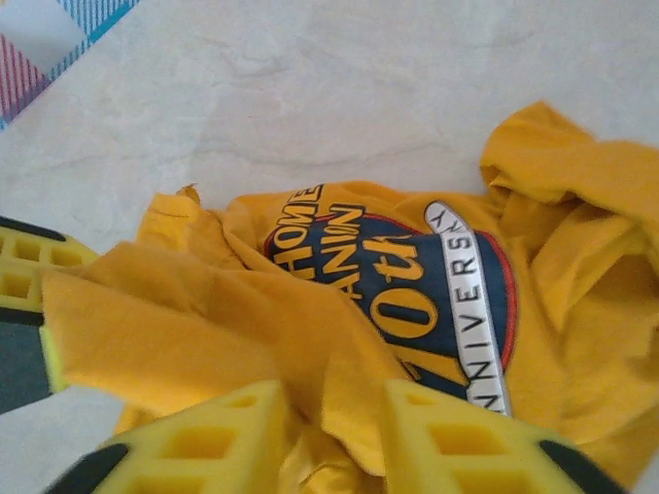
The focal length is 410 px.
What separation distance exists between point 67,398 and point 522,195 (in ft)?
1.19

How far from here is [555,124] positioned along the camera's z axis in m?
0.26

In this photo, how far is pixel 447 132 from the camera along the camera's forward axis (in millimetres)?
339

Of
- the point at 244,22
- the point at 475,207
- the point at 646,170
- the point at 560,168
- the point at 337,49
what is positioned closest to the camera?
the point at 646,170

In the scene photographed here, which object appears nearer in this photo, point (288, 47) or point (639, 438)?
point (639, 438)

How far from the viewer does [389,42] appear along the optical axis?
409 mm

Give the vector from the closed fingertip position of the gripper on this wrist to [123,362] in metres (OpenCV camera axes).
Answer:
(-0.060, -0.002, 0.024)

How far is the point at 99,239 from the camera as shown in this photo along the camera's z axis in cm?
38.6

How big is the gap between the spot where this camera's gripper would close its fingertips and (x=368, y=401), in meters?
0.07

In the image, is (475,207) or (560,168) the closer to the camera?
(560,168)

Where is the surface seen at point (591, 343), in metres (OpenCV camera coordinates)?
(0.131, 0.046, 0.196)

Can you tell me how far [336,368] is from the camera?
155mm

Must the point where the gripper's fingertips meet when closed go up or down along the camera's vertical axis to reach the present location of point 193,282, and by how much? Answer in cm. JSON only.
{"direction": "up", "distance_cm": 2.2}

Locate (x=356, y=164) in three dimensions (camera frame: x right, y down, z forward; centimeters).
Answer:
(2.8, -7.2, 34.8)

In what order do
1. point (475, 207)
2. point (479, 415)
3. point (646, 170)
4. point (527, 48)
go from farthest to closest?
point (527, 48) > point (475, 207) > point (646, 170) > point (479, 415)

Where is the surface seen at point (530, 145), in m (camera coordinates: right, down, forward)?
(0.125, -0.062, 0.244)

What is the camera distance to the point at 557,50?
0.35 metres

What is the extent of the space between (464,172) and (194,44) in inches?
14.94

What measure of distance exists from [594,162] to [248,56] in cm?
37.9

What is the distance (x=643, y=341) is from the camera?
0.630 ft

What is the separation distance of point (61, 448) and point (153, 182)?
24.0 cm

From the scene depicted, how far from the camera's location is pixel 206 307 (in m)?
0.15

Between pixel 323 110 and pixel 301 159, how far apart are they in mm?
59

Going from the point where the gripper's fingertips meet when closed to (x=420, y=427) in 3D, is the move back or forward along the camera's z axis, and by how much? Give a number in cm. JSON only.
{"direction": "back", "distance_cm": 2.5}

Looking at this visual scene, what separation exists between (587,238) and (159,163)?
379 mm

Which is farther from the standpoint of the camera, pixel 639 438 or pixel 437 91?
pixel 437 91

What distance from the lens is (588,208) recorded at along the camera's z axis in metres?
0.21
